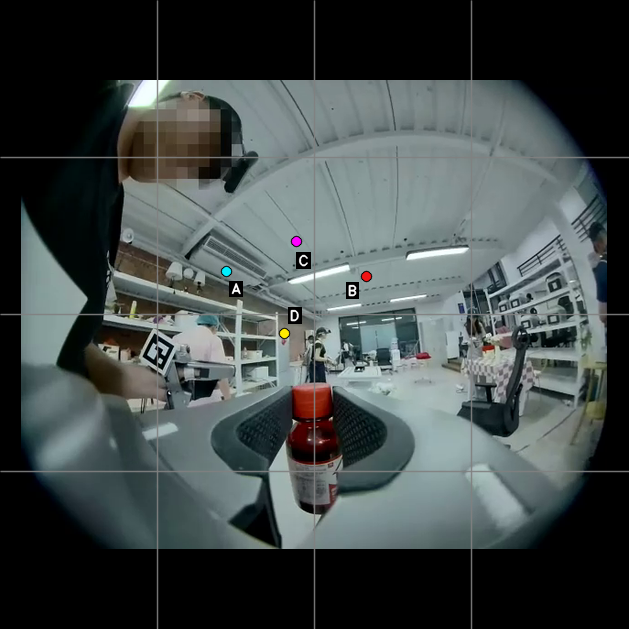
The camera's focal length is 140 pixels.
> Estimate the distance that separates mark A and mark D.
~2.61 metres
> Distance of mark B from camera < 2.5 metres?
No
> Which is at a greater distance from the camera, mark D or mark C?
Mark D
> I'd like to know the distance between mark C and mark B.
~2.04 metres
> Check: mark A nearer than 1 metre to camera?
No
